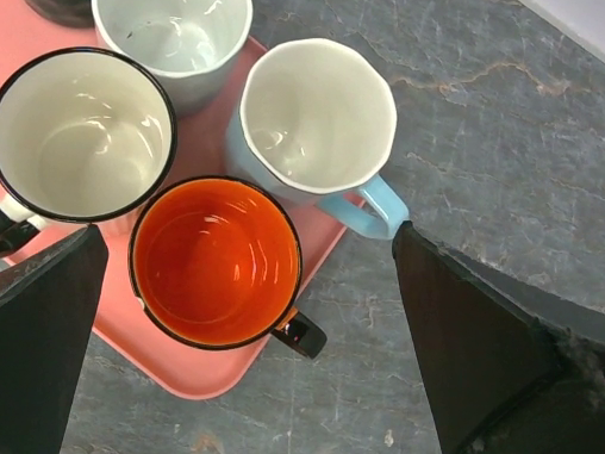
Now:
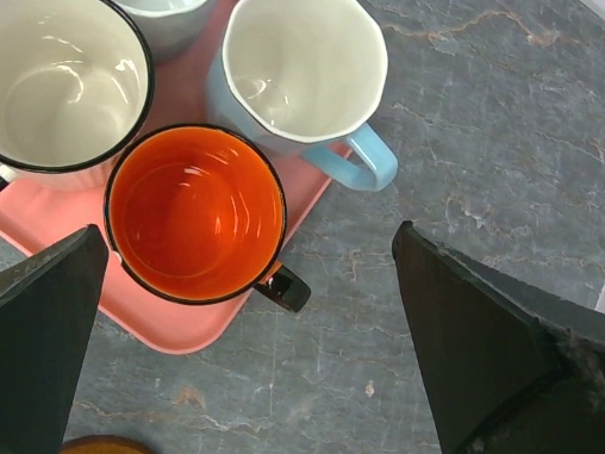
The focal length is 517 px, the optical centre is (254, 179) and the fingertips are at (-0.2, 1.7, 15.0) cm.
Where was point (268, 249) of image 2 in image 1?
[285, 295]
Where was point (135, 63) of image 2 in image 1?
[159, 120]
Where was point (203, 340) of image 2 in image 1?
[221, 385]
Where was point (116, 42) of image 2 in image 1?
[142, 100]
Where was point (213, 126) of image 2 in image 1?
[232, 178]
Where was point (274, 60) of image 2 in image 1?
[289, 114]
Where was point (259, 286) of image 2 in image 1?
[276, 332]
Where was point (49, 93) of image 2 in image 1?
[79, 146]
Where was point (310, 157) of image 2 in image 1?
[325, 207]
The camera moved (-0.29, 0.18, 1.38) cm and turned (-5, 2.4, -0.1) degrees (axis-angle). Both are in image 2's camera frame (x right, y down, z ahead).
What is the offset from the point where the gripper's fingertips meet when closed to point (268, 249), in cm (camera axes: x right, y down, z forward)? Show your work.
In image 1: (285, 295)
Lens distortion: small
Without the rotation = (285, 295) rotated by (5, -2.4, 0.1) degrees = (263, 248)
Parallax in x = 263 - 268 = -5 px, too small to triangulate
Depth ≈ 26.4 cm
Right of the camera = (x - centre x) * depth / focal length = (268 - 254) * 26.4 / 517 = 0.7 cm
Down from the camera = (y - centre y) * depth / focal length = (249 - 179) * 26.4 / 517 = 3.6 cm
Offset = (right, down, depth) - fingertips = (0.7, 3.6, 26.4) - (-0.2, 1.7, 15.0) = (0.9, 1.9, 11.4) cm
Is that point where the fingertips would close? no
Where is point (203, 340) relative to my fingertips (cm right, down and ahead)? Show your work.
In image 1: (221, 385)
Lens distortion: small
Without the rotation = (221, 385) rotated by (5, -2.4, 0.1) degrees = (200, 335)
Parallax in y = 335 - 340 = -5 px, too small to triangulate
Depth ≈ 31.7 cm
Right of the camera = (x - centre x) * depth / focal length = (203 - 254) * 31.7 / 517 = -3.1 cm
Down from the camera = (y - centre y) * depth / focal length = (340 - 179) * 31.7 / 517 = 9.9 cm
Offset = (right, down, depth) - fingertips = (-3.1, 9.9, 31.7) - (-0.2, 1.7, 15.0) = (-2.9, 8.2, 16.7) cm
Is that point where the fingertips would close? no
